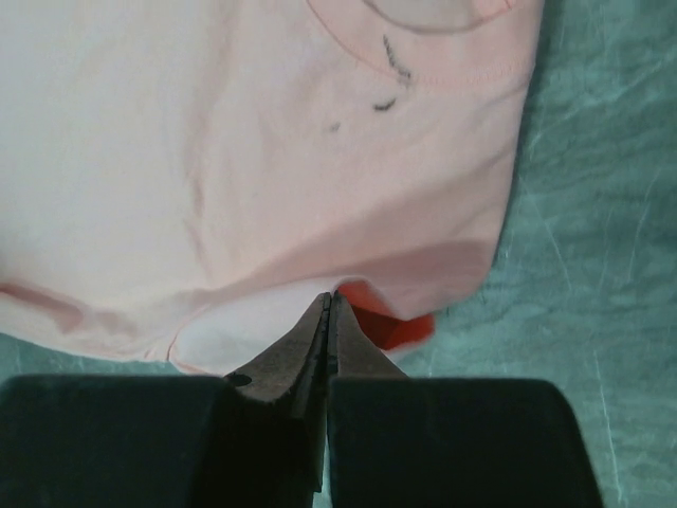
Prompt: Give the depth of the spot at pixel (181, 200) relative to the camera. Tell me briefly.
Response: Close to 29.0 cm.

Prompt: How far away does the spot at pixel (204, 287) sit from the point where this was shot? Tell me briefly.
Response: The spot at pixel (204, 287) sits about 30.9 cm away.

Prompt: the spot at pixel (570, 266) or the spot at pixel (295, 237) nearer to camera
Tell me briefly.
Response: Going with the spot at pixel (570, 266).

Prompt: Could you estimate how far the spot at pixel (480, 120) is from the camera? Tell me briefly.
Response: That's 18.6 cm.

Prompt: What's the depth to the spot at pixel (518, 124)? Tell me briefly.
Response: The camera is 17.9 cm from the spot at pixel (518, 124).

